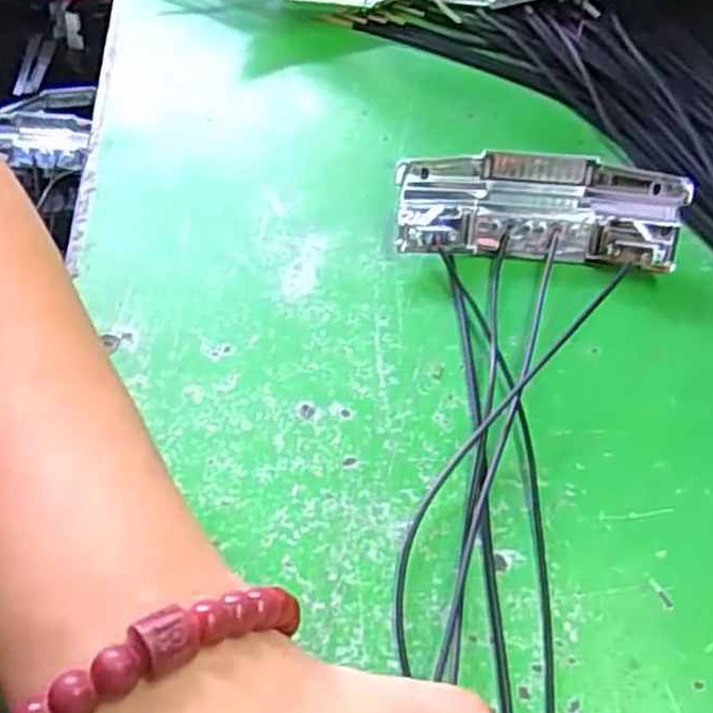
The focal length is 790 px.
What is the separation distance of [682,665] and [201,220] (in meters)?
0.230

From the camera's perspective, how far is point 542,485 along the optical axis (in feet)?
0.780

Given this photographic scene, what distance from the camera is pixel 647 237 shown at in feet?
0.903

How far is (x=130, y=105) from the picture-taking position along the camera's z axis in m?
0.366

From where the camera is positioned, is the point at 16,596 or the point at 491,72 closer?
the point at 16,596

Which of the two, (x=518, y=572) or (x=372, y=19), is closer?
(x=518, y=572)

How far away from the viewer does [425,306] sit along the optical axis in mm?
282

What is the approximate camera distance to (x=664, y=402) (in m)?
0.255

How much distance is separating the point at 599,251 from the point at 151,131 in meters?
0.201

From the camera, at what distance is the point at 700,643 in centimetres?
20.9

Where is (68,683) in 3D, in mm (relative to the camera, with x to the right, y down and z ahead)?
(-47, 54, 129)

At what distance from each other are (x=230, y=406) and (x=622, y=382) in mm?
129

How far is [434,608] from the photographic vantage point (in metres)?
0.218

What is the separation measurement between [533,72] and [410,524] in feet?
0.752

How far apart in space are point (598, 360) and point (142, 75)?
0.258 m

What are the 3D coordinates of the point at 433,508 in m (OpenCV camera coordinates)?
(0.023, 0.045, 0.234)

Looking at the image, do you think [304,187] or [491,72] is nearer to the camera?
[304,187]

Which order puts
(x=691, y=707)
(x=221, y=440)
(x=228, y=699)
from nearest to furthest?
(x=228, y=699) → (x=691, y=707) → (x=221, y=440)

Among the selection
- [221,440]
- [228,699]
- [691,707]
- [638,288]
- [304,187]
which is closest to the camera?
[228,699]

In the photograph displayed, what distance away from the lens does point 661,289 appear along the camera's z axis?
0.280m

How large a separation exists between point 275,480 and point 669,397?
0.423 feet

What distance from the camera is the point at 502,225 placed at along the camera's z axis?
0.952 feet

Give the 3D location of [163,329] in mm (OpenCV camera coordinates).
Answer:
(-69, -9, 283)
